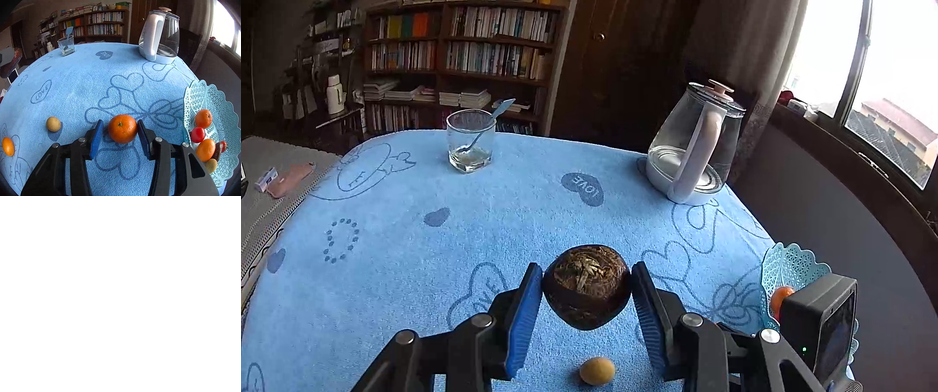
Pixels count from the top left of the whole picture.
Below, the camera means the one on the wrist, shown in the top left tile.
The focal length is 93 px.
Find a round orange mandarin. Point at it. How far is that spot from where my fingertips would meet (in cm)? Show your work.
Where the fingertips would meet: pixel (120, 124), depth ≈ 12.9 cm
Round orange mandarin: pixel (122, 128), depth ≈ 10.4 cm
Ahead = object depth - fingertip depth = 10.4 - 12.9 = -2.5 cm
Right of the fingertips ≈ 0.2 cm
Down from the fingertips ≈ -0.2 cm
Straight-line distance = sqrt(ahead^2 + right^2 + down^2) = sqrt((-2.5)^2 + 0.2^2 + (-0.2)^2) = 2.5 cm
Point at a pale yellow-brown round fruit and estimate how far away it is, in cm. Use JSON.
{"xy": [53, 124], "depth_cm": 11.0}
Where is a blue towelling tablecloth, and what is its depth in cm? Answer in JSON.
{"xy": [90, 75], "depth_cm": 21.1}
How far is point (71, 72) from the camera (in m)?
0.22
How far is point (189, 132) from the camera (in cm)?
12.2
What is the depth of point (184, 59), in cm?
83.1
